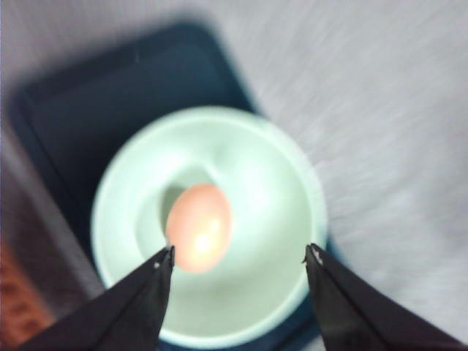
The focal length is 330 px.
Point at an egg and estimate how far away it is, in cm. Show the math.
Pixel: (199, 219)
Opposite edges: (198, 184), (198, 272)
Size in pixels = 272 − 184 = 88 px
True size ≈ 6.1 cm
Depth = focal length × true size / size in pixels = 330 × 6.1 / 88 = 22.9 cm
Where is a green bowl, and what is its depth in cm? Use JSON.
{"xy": [224, 306], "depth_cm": 22.0}
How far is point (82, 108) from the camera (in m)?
0.24
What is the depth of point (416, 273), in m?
0.30
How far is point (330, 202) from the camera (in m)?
0.29
